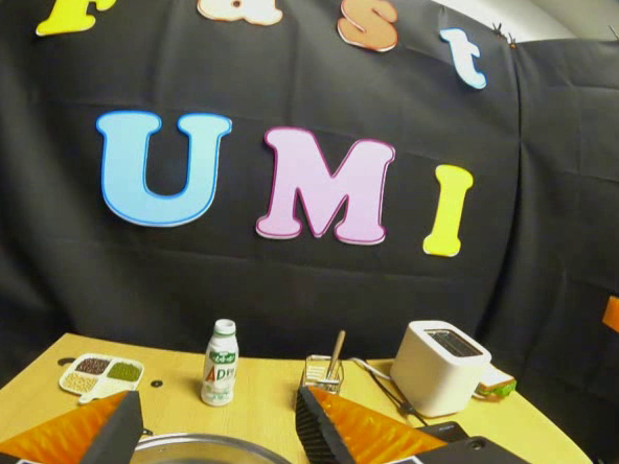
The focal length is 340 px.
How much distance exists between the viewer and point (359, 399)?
0.635 meters

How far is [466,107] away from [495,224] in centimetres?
42.7

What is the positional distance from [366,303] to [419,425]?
1.352 feet

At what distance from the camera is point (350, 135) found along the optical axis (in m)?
0.838

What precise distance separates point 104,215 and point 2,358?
1.929ft

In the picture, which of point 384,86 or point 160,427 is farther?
point 384,86

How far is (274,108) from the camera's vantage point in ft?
2.564

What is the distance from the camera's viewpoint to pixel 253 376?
0.694 meters

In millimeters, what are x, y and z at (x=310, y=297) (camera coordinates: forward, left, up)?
(841, -6, -187)

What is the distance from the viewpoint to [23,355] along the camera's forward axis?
0.599 metres

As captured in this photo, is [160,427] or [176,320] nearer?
[160,427]

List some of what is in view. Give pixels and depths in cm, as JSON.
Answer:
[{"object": "white two-slot toaster", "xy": [439, 367], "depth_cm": 56.4}, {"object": "wooden stick", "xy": [339, 342], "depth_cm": 65.5}, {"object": "green label", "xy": [221, 364], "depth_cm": 54.0}, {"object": "pale wooden table", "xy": [266, 401], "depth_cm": 60.2}]

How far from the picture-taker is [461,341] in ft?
2.108

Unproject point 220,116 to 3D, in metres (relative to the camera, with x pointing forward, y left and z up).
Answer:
(0.743, 0.201, 0.319)

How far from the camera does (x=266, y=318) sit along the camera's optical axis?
2.681ft

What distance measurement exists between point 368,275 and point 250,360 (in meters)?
0.391

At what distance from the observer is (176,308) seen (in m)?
0.754
